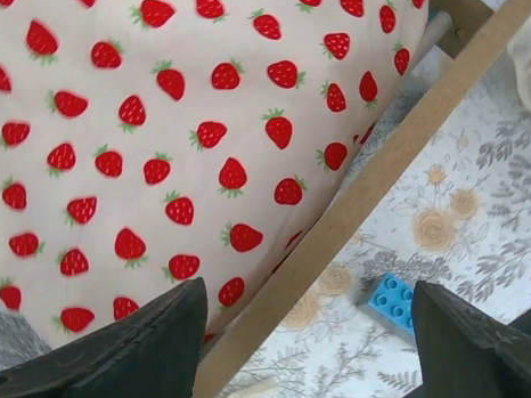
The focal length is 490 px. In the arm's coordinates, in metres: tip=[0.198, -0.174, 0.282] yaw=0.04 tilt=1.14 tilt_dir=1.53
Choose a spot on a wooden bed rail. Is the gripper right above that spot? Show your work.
Wooden bed rail: pixel (475, 51)
Going straight down, the gripper lands at: (295, 303)
Offset right in the image ~ 0.068 m
Offset up in the image ~ 0.097 m
Image right, in the arm's axes = (cos(yaw), sin(yaw)) = (cos(0.04), sin(0.04)) = (0.999, 0.040)
Image up, in the arm's axes = (-sin(yaw), cos(yaw)) = (-0.040, 0.999)
Move = offset right * image right + offset up * image up = 0.068 * (0.999, 0.040) + 0.097 * (-0.040, 0.999) = (0.064, 0.100) m
Target = tip + move = (0.198, -0.174) + (0.064, 0.100) = (0.262, -0.074) m
Length of the move = sqrt(0.064**2 + 0.100**2) = 0.119 m
Lined up (within 0.02 m)? 0.119 >= 0.02, so no
